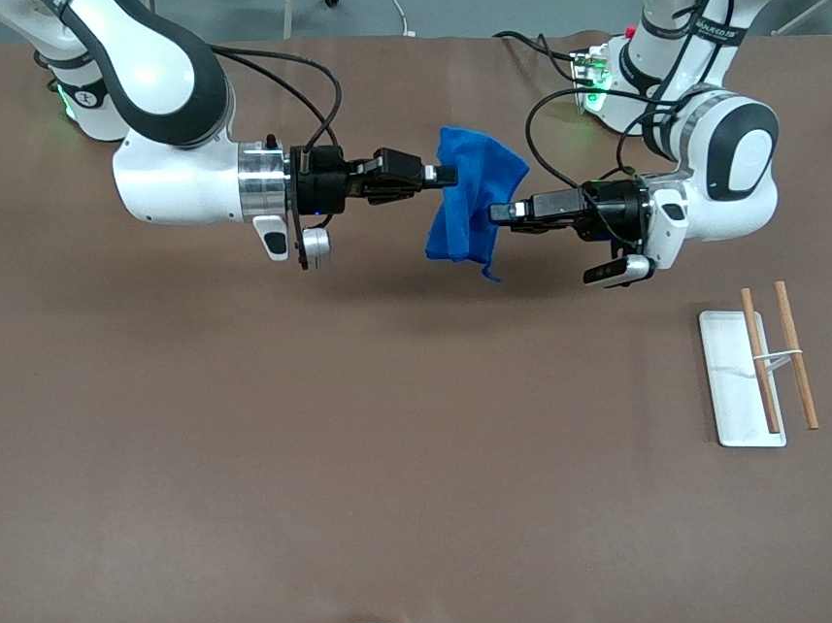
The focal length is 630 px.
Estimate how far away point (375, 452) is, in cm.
106.9
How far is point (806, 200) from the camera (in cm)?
123.0
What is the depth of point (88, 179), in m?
1.28
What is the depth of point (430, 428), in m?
1.08
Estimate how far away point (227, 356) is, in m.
1.14
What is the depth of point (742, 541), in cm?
101.0
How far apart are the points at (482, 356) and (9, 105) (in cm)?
112.1
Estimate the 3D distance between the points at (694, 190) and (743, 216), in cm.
7.3
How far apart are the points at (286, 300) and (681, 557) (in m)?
0.79
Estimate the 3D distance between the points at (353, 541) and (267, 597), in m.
0.16
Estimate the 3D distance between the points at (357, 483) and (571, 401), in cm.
39.4
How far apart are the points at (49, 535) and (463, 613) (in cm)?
68.0
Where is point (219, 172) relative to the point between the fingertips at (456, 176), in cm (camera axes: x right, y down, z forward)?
-25.2, 1.1, -6.1
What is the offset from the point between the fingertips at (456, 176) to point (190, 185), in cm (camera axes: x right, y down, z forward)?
-28.1, 2.6, -6.5
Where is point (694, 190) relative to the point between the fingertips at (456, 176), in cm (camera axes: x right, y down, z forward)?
29.2, 0.6, 4.7
